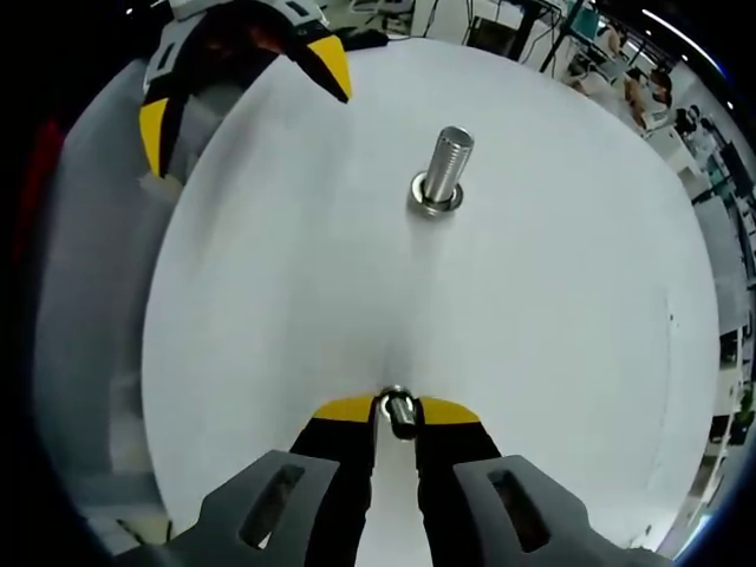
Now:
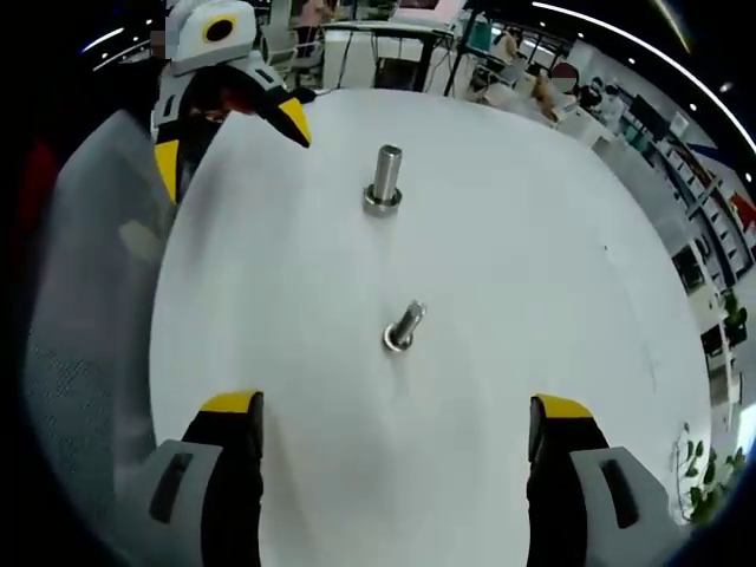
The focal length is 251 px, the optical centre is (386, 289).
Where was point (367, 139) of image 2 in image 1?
[439, 105]
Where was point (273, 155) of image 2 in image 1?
[318, 107]
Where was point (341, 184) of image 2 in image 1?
[391, 161]
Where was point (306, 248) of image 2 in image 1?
[324, 245]
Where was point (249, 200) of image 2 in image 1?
[275, 164]
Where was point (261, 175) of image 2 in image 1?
[297, 132]
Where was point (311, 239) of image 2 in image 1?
[333, 233]
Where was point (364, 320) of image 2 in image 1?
[369, 359]
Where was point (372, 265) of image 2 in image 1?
[400, 287]
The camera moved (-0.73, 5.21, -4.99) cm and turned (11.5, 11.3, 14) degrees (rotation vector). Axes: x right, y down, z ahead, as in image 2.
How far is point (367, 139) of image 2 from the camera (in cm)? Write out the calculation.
In image 1: (439, 105)
Lens distortion: too large to triangulate
Depth ≈ 30.4 cm
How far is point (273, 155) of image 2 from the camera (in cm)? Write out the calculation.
In image 1: (318, 107)
Lens distortion: too large to triangulate
Depth ≈ 26.7 cm
